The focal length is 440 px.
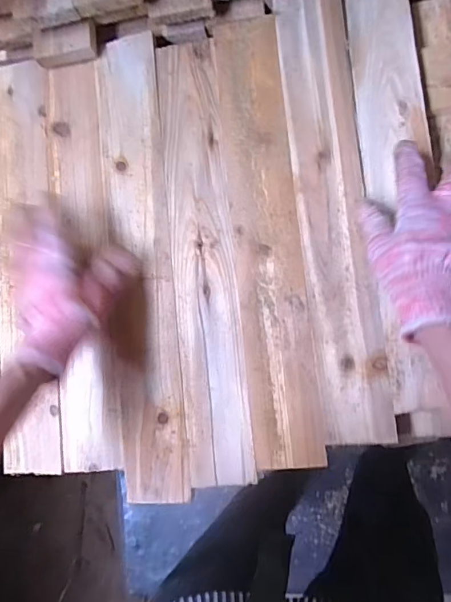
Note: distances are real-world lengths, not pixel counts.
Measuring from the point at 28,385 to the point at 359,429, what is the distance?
0.316 meters

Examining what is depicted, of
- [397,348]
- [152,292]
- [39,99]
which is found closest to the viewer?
[397,348]

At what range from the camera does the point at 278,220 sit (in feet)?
1.562

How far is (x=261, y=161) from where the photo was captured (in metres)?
0.486

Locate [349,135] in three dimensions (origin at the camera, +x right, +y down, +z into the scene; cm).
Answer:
(13.4, -17.9, 47.5)

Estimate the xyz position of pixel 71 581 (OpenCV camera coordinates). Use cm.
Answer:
(-70.2, 127.8, 200.4)

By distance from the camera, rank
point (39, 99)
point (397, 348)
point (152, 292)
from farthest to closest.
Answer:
point (39, 99) > point (152, 292) > point (397, 348)

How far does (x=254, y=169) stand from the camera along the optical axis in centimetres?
48.6

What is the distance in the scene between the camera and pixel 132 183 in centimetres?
50.8

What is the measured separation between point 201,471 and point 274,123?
1.267 ft

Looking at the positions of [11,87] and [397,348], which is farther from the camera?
[11,87]

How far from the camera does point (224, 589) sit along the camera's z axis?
467 mm

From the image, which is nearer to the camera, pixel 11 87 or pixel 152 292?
pixel 152 292

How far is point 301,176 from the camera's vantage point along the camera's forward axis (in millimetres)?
477

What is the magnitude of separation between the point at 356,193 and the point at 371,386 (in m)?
0.201

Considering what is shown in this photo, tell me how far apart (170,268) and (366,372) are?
0.771ft

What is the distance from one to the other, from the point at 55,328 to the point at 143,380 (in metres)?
0.120

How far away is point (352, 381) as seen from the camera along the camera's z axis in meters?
0.448

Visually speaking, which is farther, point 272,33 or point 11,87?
point 11,87

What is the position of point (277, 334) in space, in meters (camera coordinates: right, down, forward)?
(0.055, 0.036, 0.463)

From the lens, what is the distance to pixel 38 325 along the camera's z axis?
41.5 cm

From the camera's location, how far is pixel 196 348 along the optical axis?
1.568 feet

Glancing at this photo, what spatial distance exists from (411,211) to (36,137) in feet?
1.438
